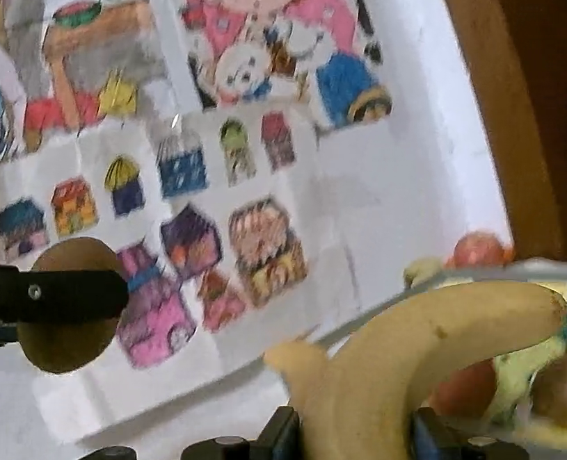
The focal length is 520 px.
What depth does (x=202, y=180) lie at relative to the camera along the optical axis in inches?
20.34

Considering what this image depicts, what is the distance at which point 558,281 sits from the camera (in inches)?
18.70

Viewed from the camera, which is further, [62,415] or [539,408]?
[62,415]

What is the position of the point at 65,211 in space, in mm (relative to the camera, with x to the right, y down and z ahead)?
(-199, -21, 447)

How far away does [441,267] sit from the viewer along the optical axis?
622mm

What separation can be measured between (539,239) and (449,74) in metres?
0.25

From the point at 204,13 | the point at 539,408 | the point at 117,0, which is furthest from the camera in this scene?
the point at 204,13

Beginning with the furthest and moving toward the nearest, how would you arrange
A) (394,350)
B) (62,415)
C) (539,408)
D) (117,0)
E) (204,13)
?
1. (204,13)
2. (117,0)
3. (62,415)
4. (539,408)
5. (394,350)

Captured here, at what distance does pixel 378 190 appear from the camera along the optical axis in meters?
0.63

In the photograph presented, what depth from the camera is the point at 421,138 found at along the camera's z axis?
670 millimetres

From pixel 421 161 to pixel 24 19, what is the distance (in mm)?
509

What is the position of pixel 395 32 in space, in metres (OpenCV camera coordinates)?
(0.143, -0.271, 0.657)

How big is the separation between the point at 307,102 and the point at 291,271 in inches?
7.61

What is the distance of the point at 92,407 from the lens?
0.44 meters

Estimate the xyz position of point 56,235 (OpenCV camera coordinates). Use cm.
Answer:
(-20.7, 0.0, 44.3)

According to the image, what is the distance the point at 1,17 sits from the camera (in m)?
0.42

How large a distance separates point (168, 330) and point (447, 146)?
1.477ft

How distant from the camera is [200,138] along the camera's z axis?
517 millimetres

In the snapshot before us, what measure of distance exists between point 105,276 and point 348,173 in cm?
45.5

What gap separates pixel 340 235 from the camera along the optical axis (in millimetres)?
596

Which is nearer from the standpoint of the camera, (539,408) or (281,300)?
(539,408)

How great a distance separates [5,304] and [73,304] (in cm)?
3.0

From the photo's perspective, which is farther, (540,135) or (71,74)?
(540,135)
